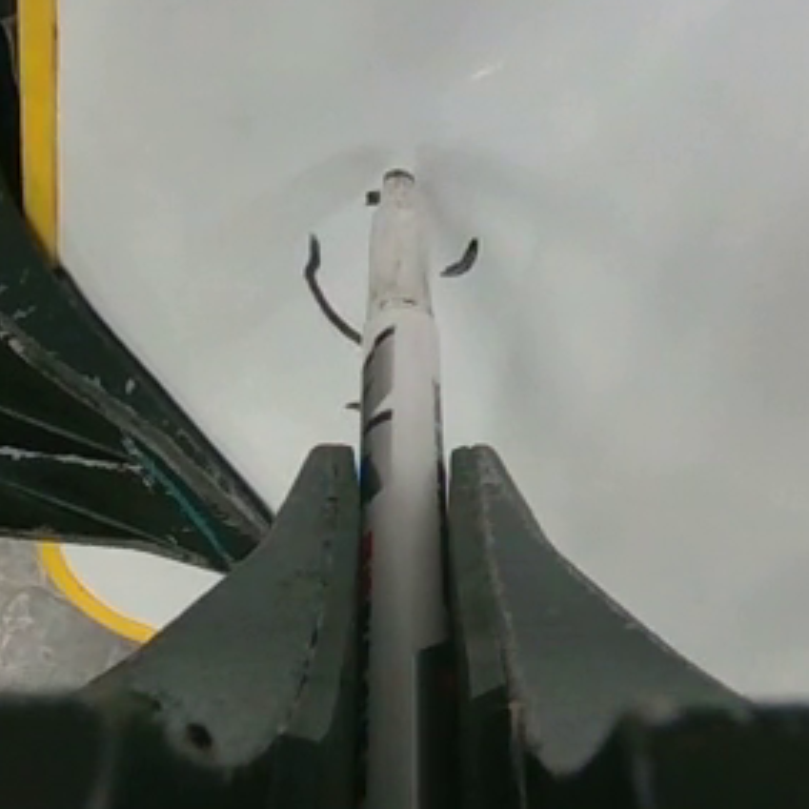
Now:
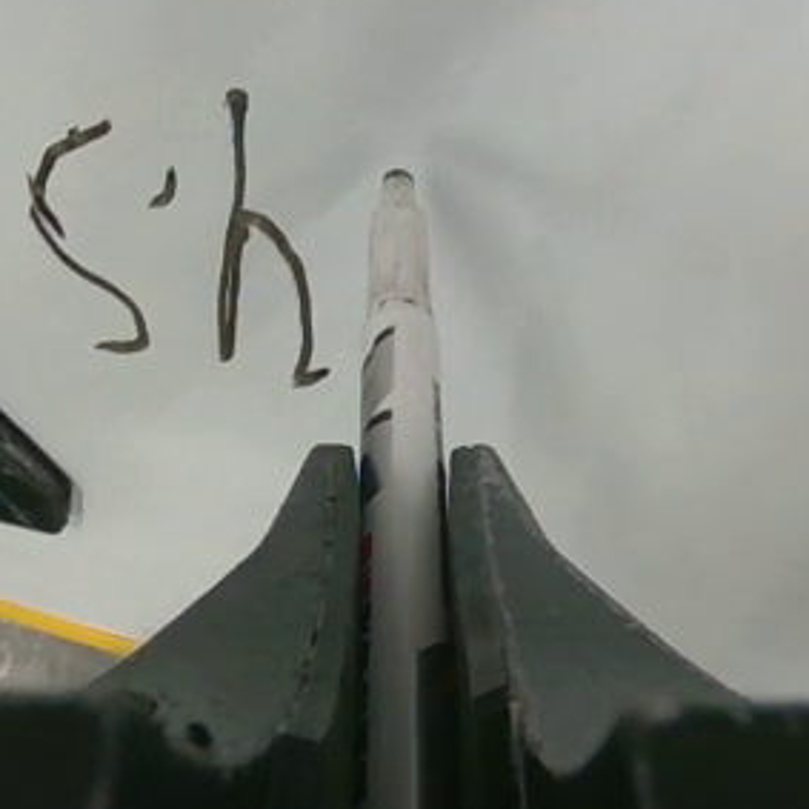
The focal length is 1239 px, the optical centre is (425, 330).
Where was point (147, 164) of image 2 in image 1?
[449, 233]
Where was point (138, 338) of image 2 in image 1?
hidden
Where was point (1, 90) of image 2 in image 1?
[302, 147]
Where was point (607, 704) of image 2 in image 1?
on the gripper
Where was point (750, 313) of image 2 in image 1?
out of view
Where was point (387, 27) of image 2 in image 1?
[754, 119]
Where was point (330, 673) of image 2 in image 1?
on the gripper
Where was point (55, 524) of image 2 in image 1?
hidden
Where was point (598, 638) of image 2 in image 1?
on the gripper
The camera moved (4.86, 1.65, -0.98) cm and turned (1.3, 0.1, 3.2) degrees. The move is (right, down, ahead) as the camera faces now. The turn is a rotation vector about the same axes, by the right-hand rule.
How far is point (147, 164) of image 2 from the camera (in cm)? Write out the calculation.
Same point in image 1: (449, 233)
Lens distortion: small
Corrected for the turn = (449, 233) rotated by (-1.3, -0.1, -3.2) degrees = (442, 260)
Disparity in x = 442 − 147 = 295 px
Pixels from centre = 442 − 425 = 17 px
Depth = (focal length × move right − pixels from centre × move ahead) ÷ disparity = (1239 × 4.86 − 17 × (-0.98)) ÷ 295 = (6021.54 − (-16.66)) ÷ 295 = 6038.2 ÷ 295 = 20.5 cm
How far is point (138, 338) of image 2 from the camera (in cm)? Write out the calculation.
Same point in image 1: hidden, so can't triangulate
Depth by eye ≈ 22.9 cm
